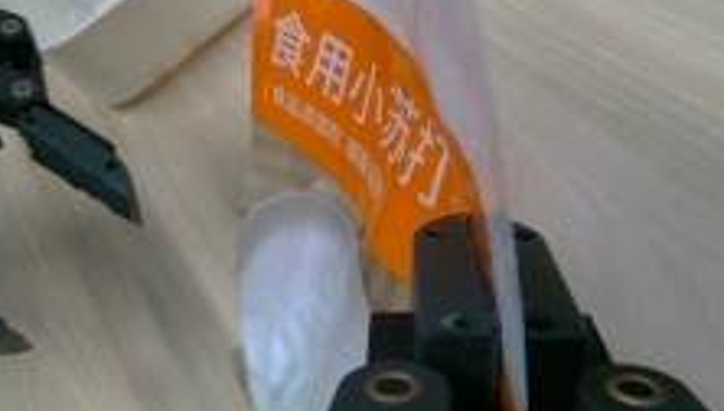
Operator: Depth estimate for the pouch at [379, 106], please.
Robot: Roughly 0.134 m.
Operator: Which one is more distant from the lens: the point at [604, 197] or the point at [396, 132]?
Robot: The point at [604, 197].
Operator: Depth to the point at [494, 376], please.
Robot: Roughly 0.078 m.
